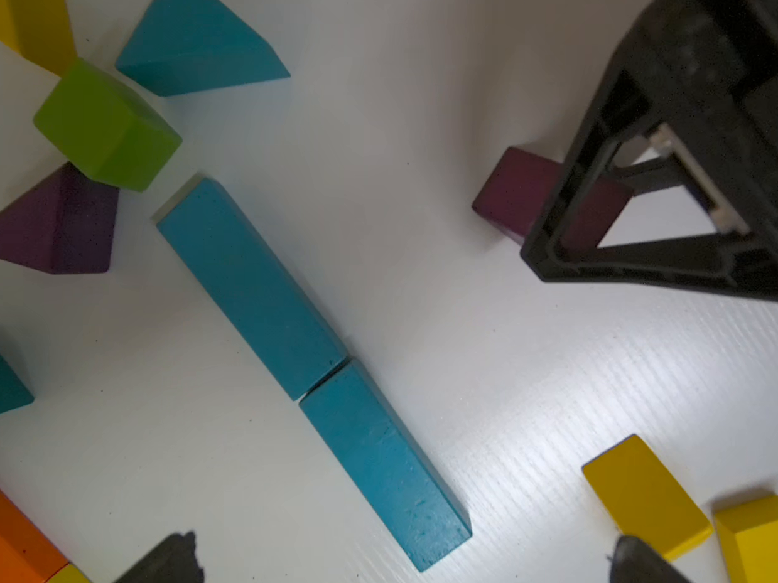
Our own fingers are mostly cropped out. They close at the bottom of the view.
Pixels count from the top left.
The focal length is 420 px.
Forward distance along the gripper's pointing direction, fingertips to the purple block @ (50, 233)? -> Approximately 9.5 cm
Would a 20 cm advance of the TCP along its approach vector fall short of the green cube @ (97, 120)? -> No
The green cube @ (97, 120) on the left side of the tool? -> Yes
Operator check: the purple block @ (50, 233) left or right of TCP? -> Left
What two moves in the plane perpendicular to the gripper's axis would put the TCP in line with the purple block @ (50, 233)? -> Left by 13.5 cm, then up by 4.3 cm
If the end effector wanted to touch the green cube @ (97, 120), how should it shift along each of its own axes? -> Left by 11.2 cm, then up by 7.9 cm, then forward by 10.6 cm
